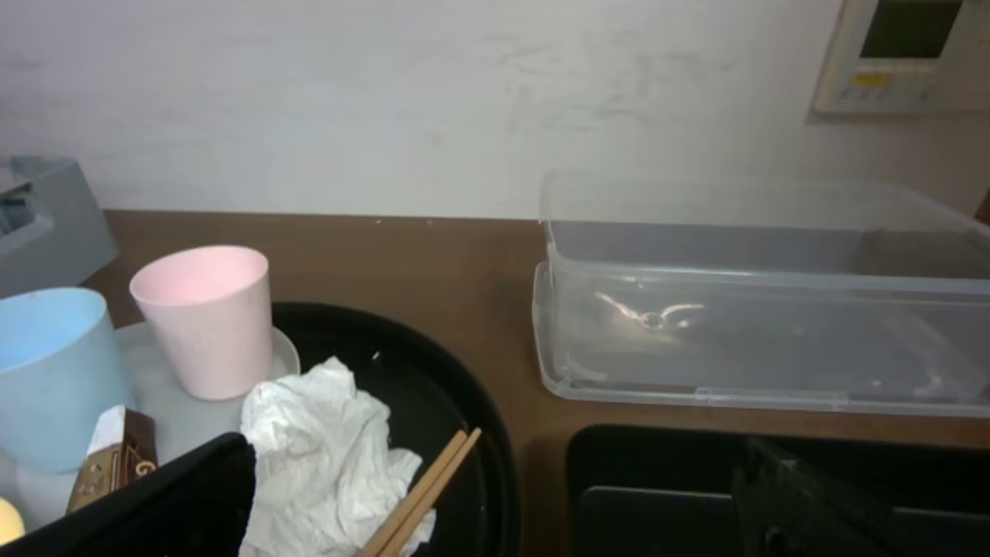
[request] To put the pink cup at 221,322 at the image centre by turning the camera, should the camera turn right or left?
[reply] left
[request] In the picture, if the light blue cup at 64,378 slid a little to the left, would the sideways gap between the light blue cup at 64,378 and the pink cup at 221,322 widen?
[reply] yes
